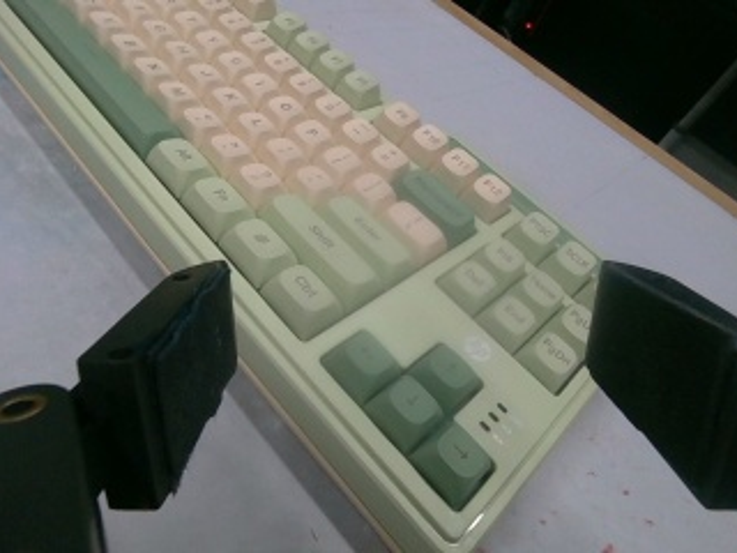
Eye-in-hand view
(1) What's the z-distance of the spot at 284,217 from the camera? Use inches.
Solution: Its depth is about 6.9in.
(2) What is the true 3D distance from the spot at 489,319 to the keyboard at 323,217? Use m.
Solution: Somewhere around 0.071m.
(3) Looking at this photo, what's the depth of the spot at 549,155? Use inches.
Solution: It's about 13.6in away.
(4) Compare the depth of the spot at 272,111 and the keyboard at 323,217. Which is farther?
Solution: Looks like the spot at 272,111.
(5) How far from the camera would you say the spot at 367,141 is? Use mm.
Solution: Its depth is about 216mm.
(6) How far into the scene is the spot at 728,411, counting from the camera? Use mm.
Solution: It's roughly 68mm from the lens.
